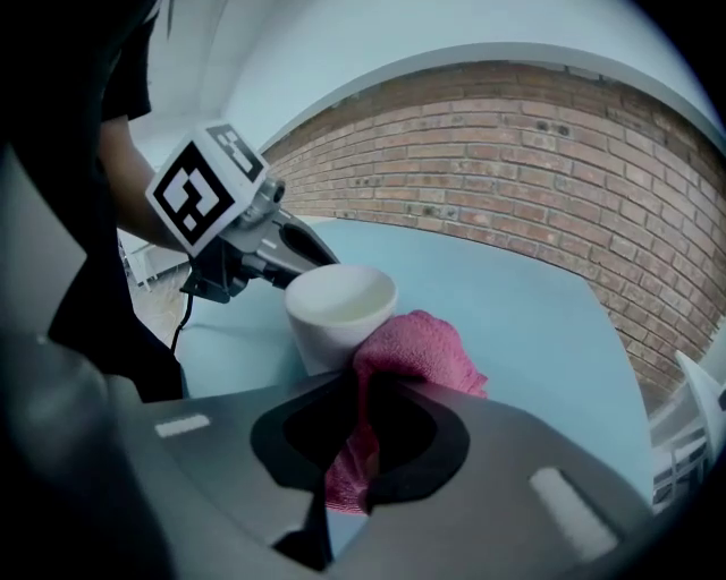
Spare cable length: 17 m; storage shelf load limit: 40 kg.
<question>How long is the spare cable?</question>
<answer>17 m</answer>
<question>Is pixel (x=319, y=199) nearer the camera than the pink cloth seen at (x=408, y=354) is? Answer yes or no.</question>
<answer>No.</answer>
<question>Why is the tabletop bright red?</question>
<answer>It isn't; it's light blue.</answer>
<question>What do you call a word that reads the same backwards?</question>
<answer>A palindrome</answer>
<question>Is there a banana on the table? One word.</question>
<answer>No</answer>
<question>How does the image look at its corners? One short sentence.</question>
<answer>The corners are dark, with heavy fisheye distortion.</answer>
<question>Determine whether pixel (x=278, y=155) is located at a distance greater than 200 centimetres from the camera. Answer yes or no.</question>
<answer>No.</answer>
